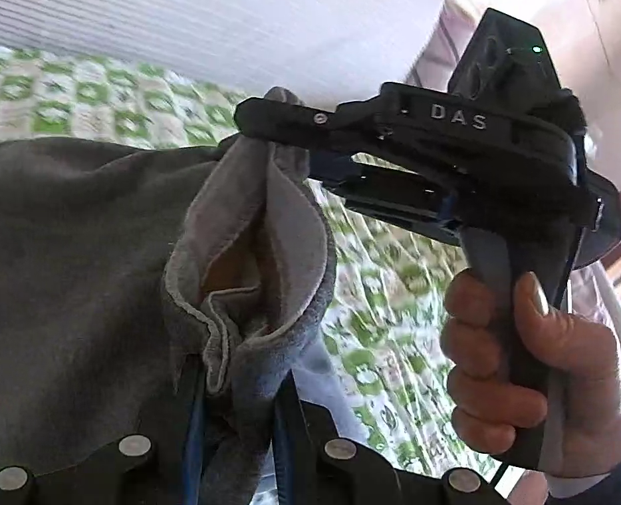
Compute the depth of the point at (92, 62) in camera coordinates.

37.7 cm

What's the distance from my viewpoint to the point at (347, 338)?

35.5 cm

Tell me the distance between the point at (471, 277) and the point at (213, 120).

36.8 cm

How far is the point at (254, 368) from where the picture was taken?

9.2 cm

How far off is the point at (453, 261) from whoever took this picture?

59.6 cm

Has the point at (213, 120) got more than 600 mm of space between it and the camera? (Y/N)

N

